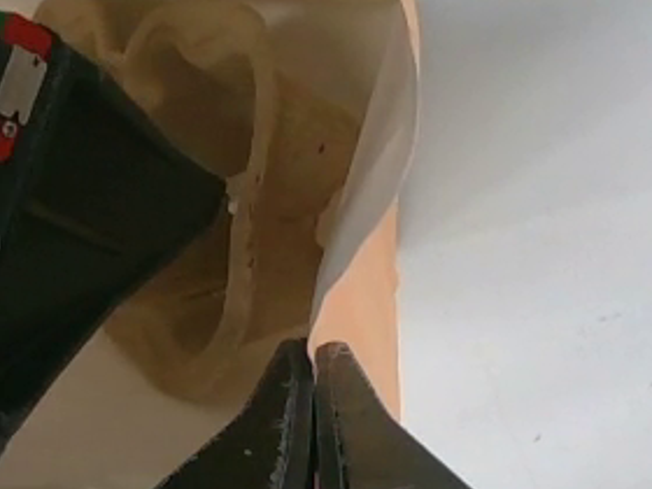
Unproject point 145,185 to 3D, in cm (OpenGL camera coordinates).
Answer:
(-3.7, 1.2, -18.2)

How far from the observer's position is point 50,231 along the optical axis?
0.521ft

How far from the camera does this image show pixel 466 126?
0.387 metres

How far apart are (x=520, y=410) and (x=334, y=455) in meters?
0.338

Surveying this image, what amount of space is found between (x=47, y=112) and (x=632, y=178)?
0.309 metres

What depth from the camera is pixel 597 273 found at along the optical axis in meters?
0.401

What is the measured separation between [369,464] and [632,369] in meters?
0.348

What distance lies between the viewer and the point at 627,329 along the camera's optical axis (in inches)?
16.00

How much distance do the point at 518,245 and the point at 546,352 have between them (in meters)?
0.052

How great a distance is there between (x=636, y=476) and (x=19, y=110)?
371mm

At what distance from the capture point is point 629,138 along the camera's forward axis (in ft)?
1.267

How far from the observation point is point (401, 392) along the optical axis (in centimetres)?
41.7

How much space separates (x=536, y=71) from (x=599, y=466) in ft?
0.608

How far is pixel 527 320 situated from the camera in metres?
0.406

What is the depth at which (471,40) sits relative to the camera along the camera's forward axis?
37.8cm

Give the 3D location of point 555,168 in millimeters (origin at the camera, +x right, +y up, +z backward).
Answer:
(97, 33, -390)

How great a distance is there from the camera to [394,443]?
0.097 m

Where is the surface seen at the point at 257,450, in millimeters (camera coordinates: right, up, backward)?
(-7, -22, -96)
